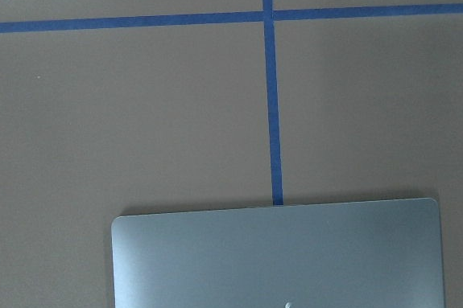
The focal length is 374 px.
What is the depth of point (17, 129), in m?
0.35
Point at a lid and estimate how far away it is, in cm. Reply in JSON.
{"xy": [283, 261], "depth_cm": 34.3}
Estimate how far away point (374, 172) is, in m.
0.36
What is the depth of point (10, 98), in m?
0.35
